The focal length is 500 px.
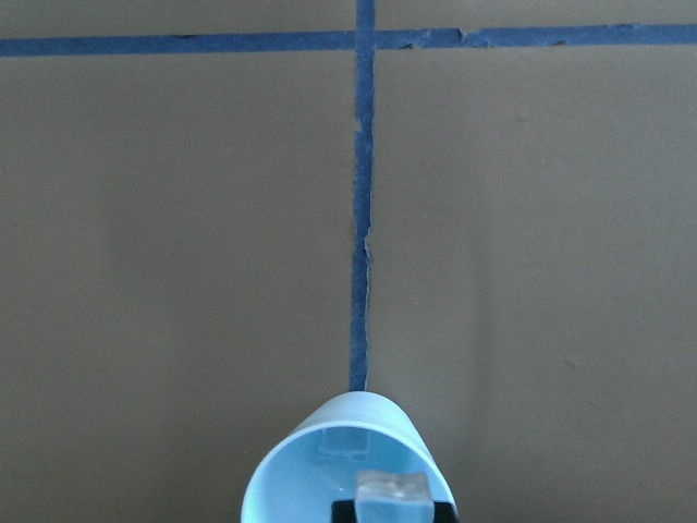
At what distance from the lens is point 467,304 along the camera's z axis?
0.839 ft

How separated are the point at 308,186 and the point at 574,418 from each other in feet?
0.58

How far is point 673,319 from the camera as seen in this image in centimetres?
24.8

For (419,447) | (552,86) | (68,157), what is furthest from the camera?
(68,157)

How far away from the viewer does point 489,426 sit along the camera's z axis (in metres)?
0.26

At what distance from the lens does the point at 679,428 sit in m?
0.25

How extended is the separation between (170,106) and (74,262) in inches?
3.89

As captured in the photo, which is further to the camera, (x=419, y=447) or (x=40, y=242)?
(x=40, y=242)

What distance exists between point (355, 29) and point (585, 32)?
11.5cm

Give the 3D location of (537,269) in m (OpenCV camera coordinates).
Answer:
(0.094, 0.005, 0.253)

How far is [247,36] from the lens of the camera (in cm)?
26.4

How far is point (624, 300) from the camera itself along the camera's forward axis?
0.819 feet

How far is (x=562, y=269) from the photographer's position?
25.2 cm

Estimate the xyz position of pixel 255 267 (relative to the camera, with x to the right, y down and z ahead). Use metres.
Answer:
(-0.050, 0.004, 0.265)

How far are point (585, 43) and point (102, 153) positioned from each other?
10.08 inches

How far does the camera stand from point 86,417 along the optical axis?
272 millimetres

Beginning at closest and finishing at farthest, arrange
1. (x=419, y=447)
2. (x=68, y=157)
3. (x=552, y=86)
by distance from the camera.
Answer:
(x=419, y=447) → (x=552, y=86) → (x=68, y=157)

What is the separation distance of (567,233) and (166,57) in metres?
0.23

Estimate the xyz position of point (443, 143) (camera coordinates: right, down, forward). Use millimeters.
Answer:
(48, -59, 256)

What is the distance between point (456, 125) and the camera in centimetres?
25.6

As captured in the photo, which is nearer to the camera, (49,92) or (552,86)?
(552,86)

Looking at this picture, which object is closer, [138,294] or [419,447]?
[419,447]

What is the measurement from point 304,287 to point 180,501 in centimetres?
13.3
